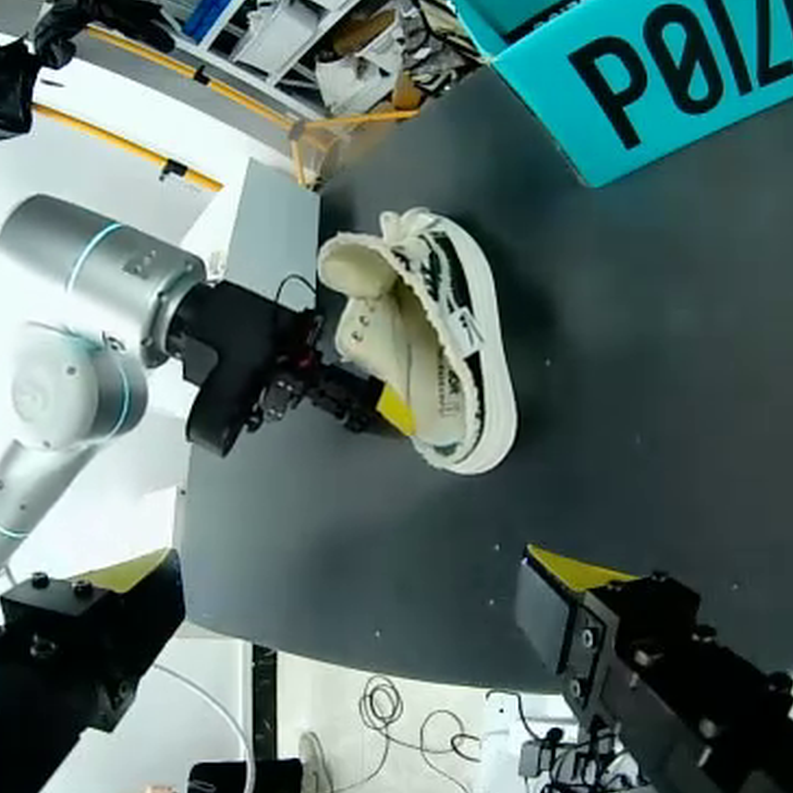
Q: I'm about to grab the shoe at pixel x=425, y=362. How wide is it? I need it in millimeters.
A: About 123 mm across.
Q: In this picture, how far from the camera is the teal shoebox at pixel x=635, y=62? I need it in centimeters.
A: Looks like 20.1 cm.
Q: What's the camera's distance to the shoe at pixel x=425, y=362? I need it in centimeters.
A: I'd say 35.9 cm.
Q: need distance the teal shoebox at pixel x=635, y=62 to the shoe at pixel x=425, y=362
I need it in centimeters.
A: roughly 28.5 cm
